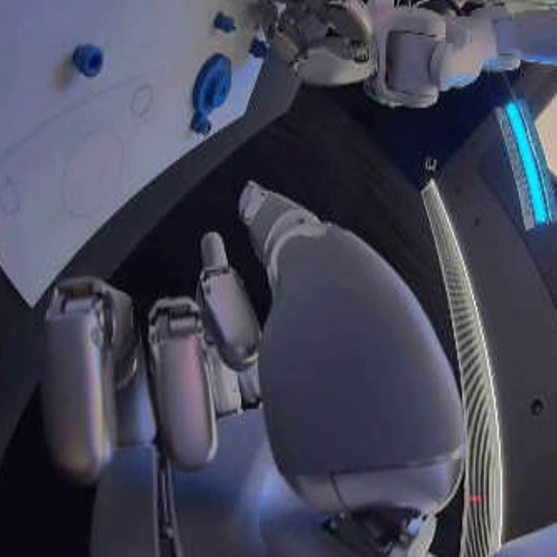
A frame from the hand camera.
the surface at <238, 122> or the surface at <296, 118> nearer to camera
the surface at <238, 122>
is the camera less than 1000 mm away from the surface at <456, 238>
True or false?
false
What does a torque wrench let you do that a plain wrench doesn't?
It lets you tighten a fastener to a set torque.
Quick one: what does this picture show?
It shows a grey robotic hand close to the camera, near a white board with blue parts on it, with more robot hardware at the top.
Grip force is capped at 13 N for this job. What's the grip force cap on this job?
The grip force is capped at 13 N.
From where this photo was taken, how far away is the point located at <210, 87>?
approx. 204 mm
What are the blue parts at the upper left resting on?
A white board with drawn outlines
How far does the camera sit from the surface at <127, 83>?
approx. 116 mm
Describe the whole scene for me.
A grey robotic hand with jointed fingers fills the lower part of the view, over a dark surface. A white board with faint drawn outlines and several blue parts is at the upper left, and another grey robotic hand or arm is at the top. A bright blue light strip and a curved, light-edged ribbed strip are on the right.
